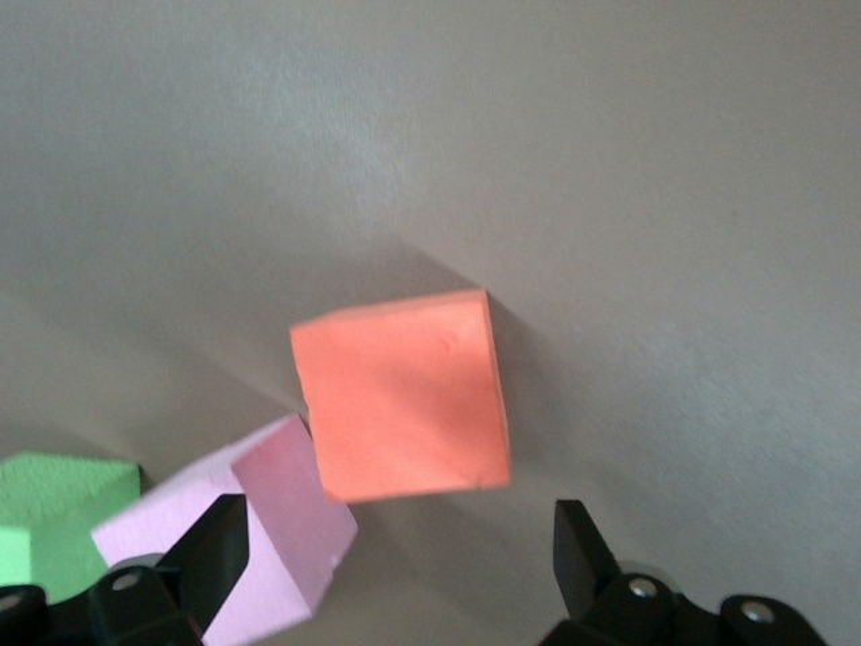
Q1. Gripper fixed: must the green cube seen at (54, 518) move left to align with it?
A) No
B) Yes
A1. A

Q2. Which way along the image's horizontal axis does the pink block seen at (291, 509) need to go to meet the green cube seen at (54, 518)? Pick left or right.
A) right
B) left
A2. B

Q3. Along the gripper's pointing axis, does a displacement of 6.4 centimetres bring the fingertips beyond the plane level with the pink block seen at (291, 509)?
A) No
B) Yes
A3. B

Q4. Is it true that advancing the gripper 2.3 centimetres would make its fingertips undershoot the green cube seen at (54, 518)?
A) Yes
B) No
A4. A

